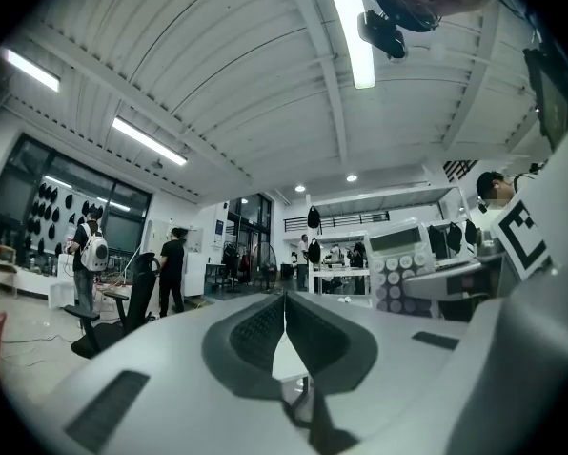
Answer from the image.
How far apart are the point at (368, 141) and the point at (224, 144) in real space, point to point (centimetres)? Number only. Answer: 228.0
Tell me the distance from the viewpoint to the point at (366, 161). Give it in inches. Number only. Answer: 84.5
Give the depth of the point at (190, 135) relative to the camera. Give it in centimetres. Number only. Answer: 160.8
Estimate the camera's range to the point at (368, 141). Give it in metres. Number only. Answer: 1.869
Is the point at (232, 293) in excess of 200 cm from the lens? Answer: Yes.
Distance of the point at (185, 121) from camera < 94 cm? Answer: No.
